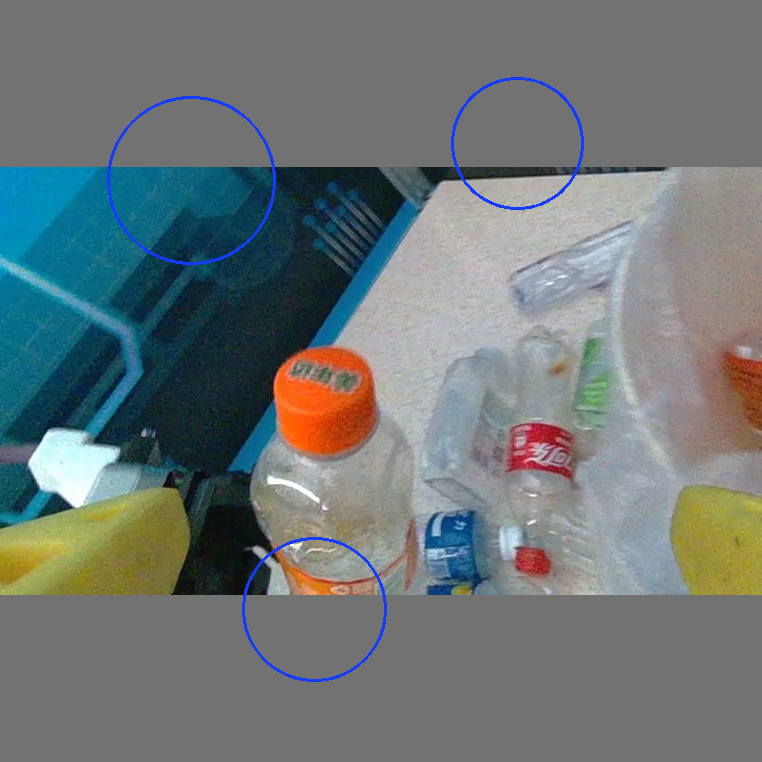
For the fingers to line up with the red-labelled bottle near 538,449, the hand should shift 4.1 in right.
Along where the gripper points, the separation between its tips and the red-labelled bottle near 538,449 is 11.7 in.
